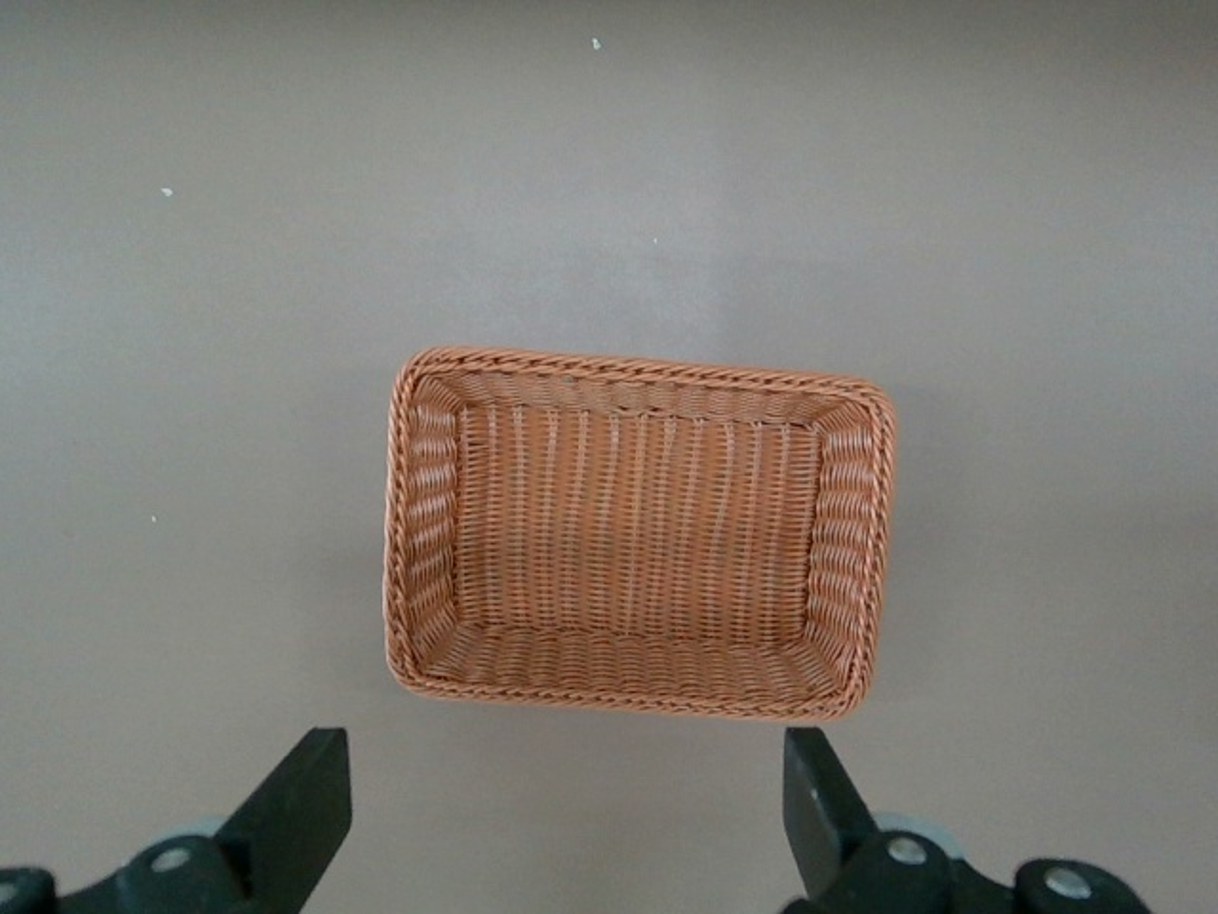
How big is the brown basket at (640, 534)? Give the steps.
True size ≈ 33.7 cm
Edge pixels: (387, 517), (883, 551)
Apparent size = √((883 − 387)² + (551 − 517)²) = 497 px
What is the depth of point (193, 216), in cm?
53.9
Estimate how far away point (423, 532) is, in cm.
52.4
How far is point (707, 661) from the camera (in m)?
0.552
